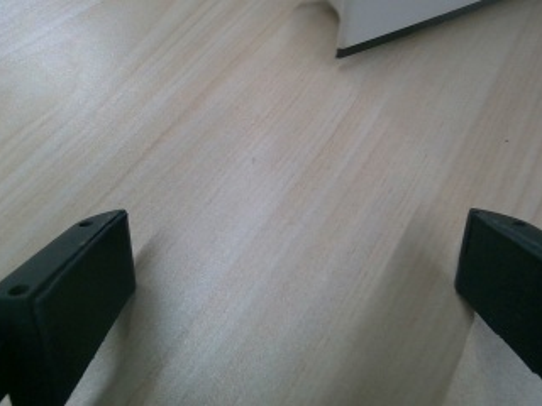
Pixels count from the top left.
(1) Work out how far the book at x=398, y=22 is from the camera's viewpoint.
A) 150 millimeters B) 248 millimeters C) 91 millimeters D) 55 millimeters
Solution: A)
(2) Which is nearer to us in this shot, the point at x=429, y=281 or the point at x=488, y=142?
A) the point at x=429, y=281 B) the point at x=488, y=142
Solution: A)
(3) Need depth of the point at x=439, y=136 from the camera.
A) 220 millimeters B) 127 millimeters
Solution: B)
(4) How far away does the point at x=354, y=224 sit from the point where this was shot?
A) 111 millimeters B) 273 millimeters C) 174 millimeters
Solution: A)
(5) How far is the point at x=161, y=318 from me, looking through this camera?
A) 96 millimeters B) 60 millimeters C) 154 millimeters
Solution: A)
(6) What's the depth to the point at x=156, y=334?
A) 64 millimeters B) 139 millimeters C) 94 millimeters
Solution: C)
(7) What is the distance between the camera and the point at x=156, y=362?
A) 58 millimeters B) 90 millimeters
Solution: B)
